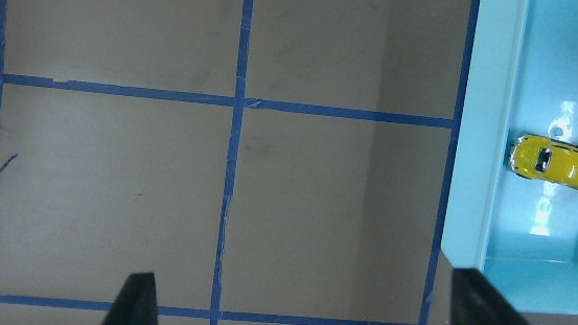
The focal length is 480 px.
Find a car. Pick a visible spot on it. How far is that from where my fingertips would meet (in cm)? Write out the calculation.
Where the fingertips would meet: pixel (301, 284), depth ≈ 16.0 cm
Car: pixel (537, 157), depth ≈ 50.5 cm
Ahead = object depth - fingertip depth = 50.5 - 16.0 = 34.5 cm
Right of the fingertips ≈ 27.1 cm
Down from the fingertips ≈ -0.3 cm
Total distance = √(ahead² + right² + down²) = √(34.5² + 27.1² + (-0.3)²) = 43.9 cm
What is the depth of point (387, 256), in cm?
54.4
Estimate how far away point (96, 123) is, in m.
0.505
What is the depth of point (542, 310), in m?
0.453
